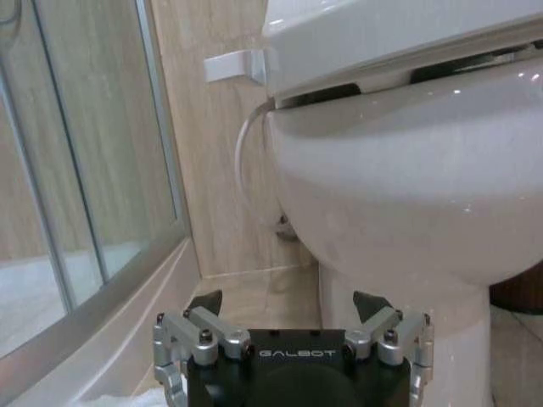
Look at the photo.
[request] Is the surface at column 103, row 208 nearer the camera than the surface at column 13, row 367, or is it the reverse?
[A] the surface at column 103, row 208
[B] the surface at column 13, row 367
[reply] [B]
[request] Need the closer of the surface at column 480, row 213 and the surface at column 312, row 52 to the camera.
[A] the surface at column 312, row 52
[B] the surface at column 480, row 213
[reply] [B]
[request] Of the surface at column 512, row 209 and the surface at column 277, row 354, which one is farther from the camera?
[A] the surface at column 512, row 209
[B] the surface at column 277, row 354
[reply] [A]
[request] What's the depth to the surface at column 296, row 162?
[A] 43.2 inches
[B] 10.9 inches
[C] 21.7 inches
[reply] [B]
